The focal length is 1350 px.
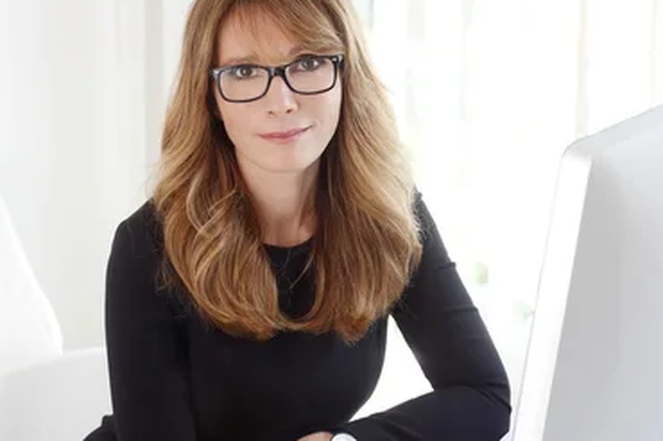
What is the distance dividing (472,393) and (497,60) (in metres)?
1.24

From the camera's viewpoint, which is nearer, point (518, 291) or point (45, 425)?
point (45, 425)

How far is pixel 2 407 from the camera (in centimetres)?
171

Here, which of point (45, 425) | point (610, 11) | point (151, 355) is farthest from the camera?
point (610, 11)

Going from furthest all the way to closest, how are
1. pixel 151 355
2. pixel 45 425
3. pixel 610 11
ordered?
pixel 610 11 > pixel 45 425 > pixel 151 355

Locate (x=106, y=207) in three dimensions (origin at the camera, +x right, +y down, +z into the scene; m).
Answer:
(-0.56, -0.03, 3.35)

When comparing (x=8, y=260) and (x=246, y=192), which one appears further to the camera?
(x=8, y=260)

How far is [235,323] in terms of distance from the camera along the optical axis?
148 cm

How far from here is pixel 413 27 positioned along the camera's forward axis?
286 centimetres

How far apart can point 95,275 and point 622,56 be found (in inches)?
58.3

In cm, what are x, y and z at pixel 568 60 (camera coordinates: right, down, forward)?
(43, -29, 248)

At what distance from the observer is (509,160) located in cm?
264

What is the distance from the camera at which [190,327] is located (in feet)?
4.86

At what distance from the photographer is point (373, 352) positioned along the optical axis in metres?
1.62

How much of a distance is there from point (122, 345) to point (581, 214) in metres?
0.79

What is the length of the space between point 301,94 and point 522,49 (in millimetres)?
1136

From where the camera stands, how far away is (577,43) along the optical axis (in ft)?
8.08

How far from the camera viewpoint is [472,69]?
272 centimetres

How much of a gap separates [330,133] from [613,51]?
1.02 metres

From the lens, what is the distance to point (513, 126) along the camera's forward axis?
2615mm

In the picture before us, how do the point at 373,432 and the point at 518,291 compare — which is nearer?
the point at 373,432

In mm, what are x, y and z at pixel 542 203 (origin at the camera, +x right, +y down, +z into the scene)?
(401, -32, 2596)

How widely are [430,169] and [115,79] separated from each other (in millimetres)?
893
